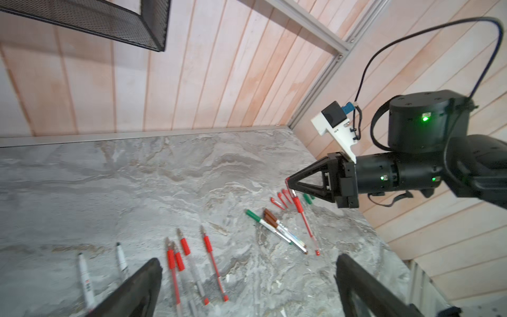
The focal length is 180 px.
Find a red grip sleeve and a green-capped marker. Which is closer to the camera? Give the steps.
Red grip sleeve: pixel (183, 240), depth ≈ 34.6 cm
Green-capped marker: pixel (250, 214), depth ≈ 45.5 cm
Compare the depths: 34.6 < 45.5
Answer: red grip sleeve
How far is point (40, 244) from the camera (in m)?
0.261
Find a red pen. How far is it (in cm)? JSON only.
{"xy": [205, 237], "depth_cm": 37.2}
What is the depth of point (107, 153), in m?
0.392
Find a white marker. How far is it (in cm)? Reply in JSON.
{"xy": [83, 269], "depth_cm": 26.1}
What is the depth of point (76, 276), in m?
0.258
